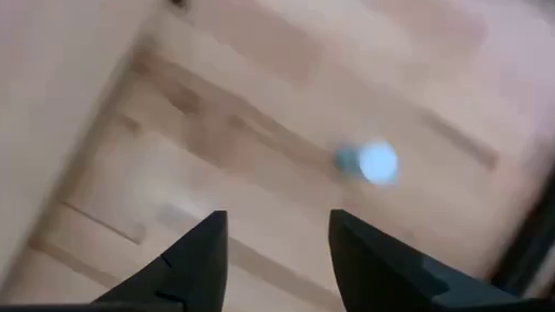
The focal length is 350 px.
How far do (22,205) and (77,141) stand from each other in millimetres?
58

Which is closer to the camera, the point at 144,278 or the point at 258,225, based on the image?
the point at 144,278

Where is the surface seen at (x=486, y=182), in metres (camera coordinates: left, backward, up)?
(-0.181, -0.320, -0.024)

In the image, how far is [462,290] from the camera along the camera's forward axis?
0.06m

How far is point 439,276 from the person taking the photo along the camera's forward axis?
0.221 ft

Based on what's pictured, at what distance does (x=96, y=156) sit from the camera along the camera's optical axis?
0.27m

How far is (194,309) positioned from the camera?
0.06m

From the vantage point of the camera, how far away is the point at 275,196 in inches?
11.63

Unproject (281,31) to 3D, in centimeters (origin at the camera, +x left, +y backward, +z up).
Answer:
(-0.3, -29.2, 10.1)

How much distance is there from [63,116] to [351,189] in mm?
226

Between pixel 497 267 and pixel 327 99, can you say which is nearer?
pixel 327 99

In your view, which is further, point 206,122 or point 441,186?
point 441,186

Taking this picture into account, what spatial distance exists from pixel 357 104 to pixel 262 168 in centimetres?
9.5

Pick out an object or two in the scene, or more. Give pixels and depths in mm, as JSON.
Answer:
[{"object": "loose bottle", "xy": [376, 163], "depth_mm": 244}]

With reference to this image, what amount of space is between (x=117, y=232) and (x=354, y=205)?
199 millimetres

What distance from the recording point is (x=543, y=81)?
12.75 inches

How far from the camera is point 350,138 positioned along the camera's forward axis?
30.2cm

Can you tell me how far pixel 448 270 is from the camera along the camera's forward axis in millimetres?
71
